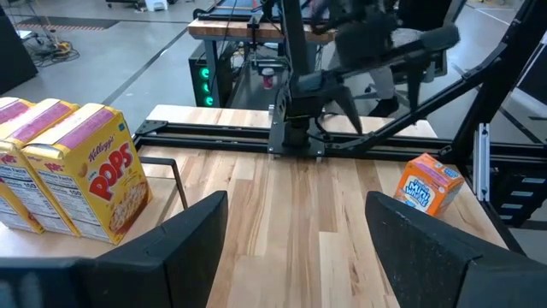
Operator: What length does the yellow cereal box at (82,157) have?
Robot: Approximately 12.5 cm
